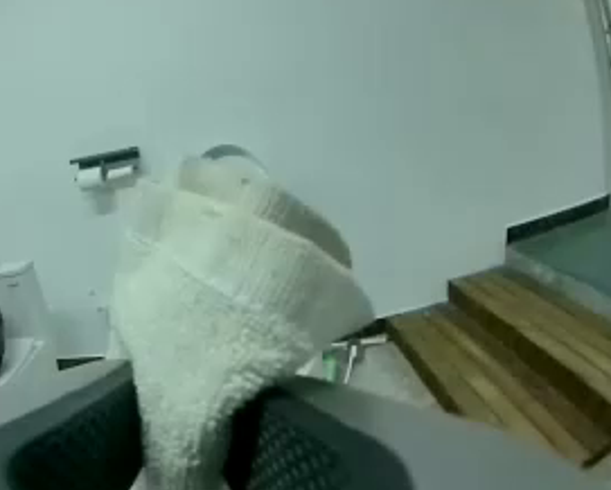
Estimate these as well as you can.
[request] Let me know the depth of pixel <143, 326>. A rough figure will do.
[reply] 9 cm from the camera.
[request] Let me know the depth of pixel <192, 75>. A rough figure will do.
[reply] 121 cm from the camera.
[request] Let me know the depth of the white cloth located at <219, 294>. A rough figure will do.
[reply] 8 cm from the camera.
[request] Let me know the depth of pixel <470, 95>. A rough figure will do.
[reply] 152 cm from the camera.
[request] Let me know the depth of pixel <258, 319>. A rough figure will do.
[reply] 9 cm from the camera.
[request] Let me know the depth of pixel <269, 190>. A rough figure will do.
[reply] 9 cm from the camera.
